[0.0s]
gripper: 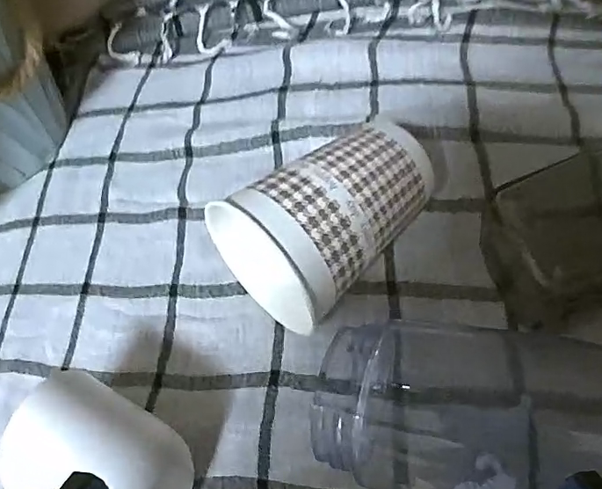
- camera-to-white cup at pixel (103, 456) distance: 182 millimeters.
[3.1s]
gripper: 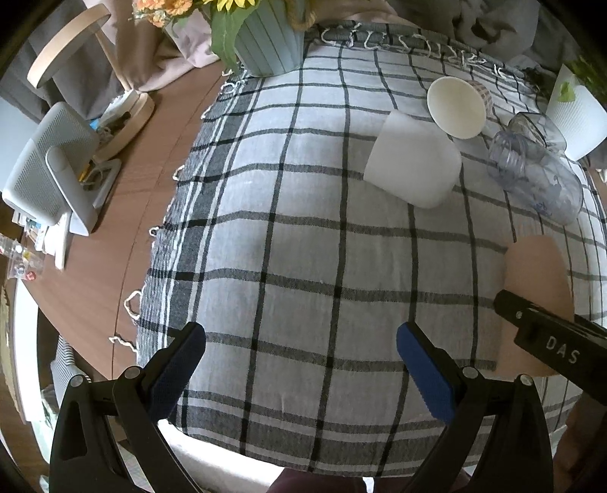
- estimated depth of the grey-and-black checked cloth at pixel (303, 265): 184 millimeters.
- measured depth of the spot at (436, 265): 166 millimeters.
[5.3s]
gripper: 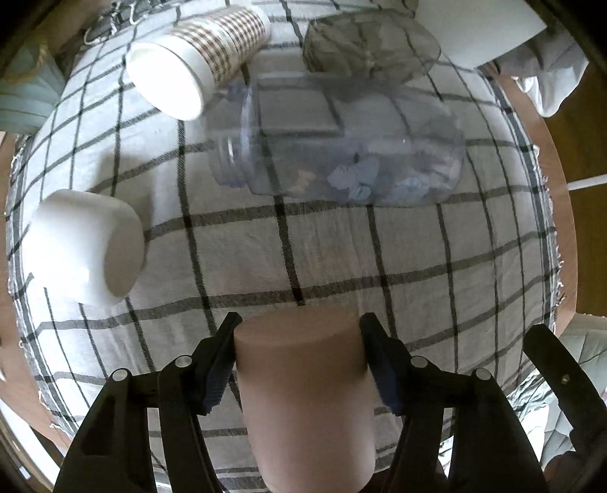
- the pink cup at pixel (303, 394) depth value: 82 millimeters.
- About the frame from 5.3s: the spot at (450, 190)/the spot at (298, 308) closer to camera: The spot at (450, 190).
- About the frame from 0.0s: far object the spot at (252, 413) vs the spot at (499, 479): The spot at (252, 413).
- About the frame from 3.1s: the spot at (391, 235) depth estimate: 180 millimeters.
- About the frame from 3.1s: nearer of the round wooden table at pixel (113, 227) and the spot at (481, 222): The spot at (481, 222).
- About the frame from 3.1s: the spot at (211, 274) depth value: 194 millimeters.
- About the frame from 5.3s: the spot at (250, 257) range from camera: 139 millimeters.
